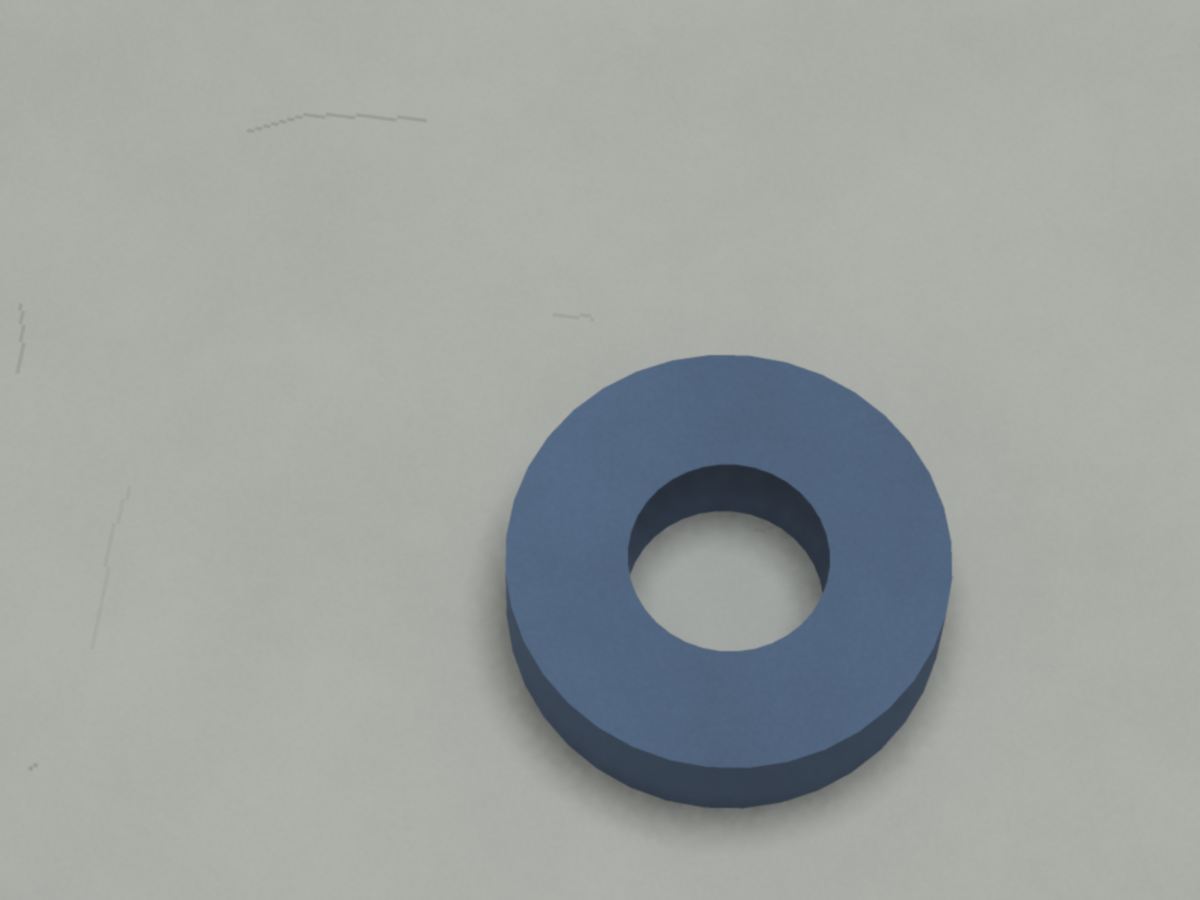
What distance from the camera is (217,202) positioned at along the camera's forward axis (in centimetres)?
71.8

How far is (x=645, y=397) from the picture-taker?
2.240ft

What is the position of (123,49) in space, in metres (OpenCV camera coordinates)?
(-0.082, -0.069, 0.730)

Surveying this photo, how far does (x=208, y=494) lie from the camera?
27.40 inches

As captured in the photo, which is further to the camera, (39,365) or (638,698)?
(39,365)

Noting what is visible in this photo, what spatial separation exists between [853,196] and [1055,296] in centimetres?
3.8

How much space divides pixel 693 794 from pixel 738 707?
18 millimetres

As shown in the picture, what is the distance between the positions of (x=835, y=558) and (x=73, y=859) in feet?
0.424

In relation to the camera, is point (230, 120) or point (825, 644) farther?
point (230, 120)

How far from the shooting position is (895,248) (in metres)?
0.715

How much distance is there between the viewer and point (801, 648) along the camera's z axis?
666 millimetres

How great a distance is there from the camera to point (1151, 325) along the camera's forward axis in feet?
2.330

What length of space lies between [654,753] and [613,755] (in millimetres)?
11

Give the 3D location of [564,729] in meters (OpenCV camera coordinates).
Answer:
(-0.006, 0.044, 0.674)

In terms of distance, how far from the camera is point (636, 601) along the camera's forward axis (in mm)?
669

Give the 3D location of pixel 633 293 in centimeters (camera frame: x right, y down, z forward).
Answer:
(0.6, -2.6, 71.2)

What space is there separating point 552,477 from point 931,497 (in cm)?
6.0

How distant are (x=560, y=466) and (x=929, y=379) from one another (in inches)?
2.70

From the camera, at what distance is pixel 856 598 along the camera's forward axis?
669mm

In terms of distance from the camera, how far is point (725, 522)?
0.695 meters
